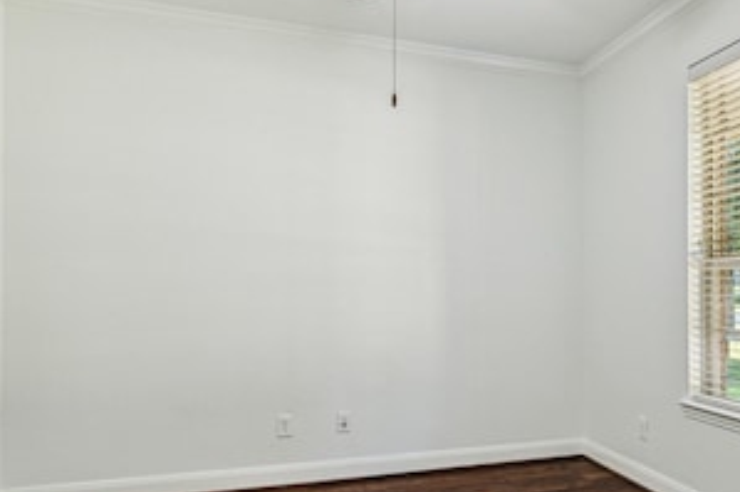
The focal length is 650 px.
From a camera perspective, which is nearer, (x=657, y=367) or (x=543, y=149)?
(x=657, y=367)

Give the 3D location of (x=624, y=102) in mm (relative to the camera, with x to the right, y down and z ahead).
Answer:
(1578, -891, 3774)

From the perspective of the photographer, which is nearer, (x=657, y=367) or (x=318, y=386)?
(x=657, y=367)

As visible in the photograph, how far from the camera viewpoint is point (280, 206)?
4.04 metres

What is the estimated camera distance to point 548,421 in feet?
13.7

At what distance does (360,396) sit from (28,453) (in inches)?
65.5

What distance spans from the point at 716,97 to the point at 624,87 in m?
0.85

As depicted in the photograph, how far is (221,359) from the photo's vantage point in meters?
3.94

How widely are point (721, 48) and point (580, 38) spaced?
1104 millimetres

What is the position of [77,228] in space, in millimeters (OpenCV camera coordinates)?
(-1455, -84, 3899)

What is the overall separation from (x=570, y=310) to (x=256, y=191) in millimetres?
2125

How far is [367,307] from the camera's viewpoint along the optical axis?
4.08m

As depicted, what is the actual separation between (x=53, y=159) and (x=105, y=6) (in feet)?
2.83

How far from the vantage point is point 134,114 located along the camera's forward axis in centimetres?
396

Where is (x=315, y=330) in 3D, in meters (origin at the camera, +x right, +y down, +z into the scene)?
(-0.27, 0.50, 4.02)

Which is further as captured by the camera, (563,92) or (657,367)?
(563,92)

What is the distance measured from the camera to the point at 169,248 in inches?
156

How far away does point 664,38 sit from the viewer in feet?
11.0

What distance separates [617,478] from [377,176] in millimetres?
2356

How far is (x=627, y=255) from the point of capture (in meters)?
3.69

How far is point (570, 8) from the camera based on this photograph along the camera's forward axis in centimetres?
345
